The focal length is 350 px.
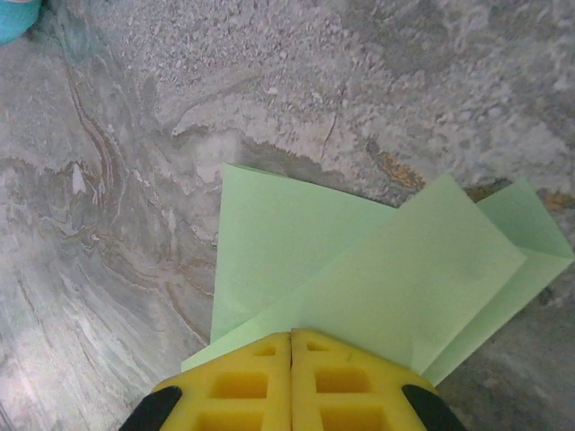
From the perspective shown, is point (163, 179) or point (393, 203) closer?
point (393, 203)

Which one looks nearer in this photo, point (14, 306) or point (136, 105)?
point (136, 105)

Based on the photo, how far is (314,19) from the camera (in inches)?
3.26

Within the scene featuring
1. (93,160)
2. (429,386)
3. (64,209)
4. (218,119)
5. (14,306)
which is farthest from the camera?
(14,306)

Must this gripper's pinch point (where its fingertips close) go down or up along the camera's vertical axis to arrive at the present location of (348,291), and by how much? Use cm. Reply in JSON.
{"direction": "up", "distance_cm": 1.8}

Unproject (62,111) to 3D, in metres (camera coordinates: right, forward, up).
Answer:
(-0.137, 0.210, 0.063)

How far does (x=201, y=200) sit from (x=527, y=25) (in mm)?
98

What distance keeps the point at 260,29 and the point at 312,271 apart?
6.7 centimetres

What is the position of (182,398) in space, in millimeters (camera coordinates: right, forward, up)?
(-18, 61, -32)

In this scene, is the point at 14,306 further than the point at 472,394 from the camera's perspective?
Yes

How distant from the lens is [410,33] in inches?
2.68

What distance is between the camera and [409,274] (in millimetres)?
71

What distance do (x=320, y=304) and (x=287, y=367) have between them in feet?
0.066

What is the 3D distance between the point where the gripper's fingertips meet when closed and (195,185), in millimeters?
64

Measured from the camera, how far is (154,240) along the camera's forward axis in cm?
14.7

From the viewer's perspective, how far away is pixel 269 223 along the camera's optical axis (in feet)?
0.322

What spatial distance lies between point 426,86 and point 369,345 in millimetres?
56

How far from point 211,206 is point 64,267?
0.180 m

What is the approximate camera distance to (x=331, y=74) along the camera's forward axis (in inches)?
3.20

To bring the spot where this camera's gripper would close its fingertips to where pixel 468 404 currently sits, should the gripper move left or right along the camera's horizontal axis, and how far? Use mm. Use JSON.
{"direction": "right", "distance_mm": 34}

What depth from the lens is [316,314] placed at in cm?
8.9

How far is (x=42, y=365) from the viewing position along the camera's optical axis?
31.2cm

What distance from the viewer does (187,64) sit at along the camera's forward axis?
119 millimetres

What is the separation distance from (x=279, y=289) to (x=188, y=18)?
0.094 m

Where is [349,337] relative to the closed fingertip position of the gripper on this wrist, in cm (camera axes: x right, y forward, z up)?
(1.3, -1.1, 0.7)

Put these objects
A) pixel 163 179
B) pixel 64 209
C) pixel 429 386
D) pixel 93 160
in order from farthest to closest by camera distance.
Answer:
1. pixel 64 209
2. pixel 93 160
3. pixel 163 179
4. pixel 429 386

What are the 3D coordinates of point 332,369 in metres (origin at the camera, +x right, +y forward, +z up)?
(0.009, 0.071, -0.031)
